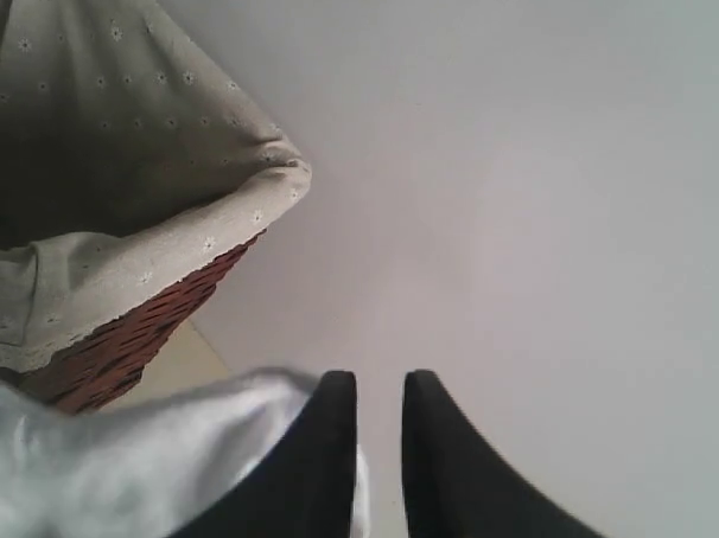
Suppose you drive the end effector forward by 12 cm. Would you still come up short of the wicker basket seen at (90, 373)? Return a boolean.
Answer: True
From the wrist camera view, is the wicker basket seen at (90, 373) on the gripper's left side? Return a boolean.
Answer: True
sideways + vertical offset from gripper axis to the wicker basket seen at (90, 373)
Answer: Left: 21.5 cm, down: 16.9 cm
